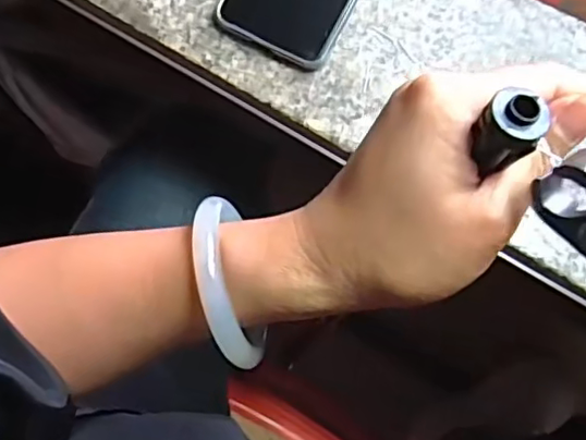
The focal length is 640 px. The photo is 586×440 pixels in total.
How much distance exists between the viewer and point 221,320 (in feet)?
0.794

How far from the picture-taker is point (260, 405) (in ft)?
2.179

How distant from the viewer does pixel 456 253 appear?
0.212 meters

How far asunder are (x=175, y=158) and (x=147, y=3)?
153 mm

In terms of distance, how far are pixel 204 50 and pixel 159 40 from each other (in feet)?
0.094

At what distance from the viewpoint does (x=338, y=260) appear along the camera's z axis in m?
0.227

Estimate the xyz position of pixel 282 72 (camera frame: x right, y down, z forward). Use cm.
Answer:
(-0.7, -9.1, 39.2)

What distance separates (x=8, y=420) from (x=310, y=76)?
0.820 ft

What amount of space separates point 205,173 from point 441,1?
229mm

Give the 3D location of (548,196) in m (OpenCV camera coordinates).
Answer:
(0.079, -0.008, 0.203)

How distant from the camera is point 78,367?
25.8cm

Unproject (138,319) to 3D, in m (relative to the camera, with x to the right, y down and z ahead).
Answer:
(-0.061, 0.039, 0.253)

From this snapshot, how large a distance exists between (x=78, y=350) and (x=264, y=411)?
427 mm

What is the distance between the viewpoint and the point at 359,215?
0.222m

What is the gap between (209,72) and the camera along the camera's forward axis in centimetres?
38.9

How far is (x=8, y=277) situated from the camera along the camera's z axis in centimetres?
26.2

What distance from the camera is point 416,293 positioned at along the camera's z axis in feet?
0.721
